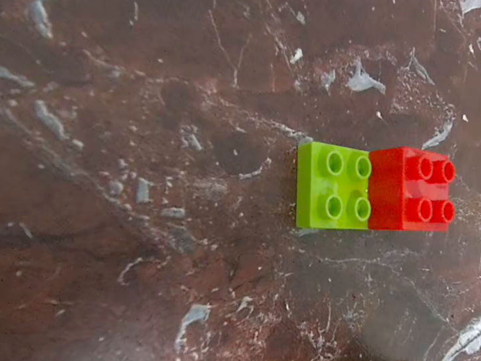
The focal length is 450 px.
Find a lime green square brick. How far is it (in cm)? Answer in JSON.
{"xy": [334, 168], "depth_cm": 18.1}
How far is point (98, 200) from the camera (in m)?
0.14
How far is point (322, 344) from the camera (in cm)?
19.0
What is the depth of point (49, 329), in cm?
12.5
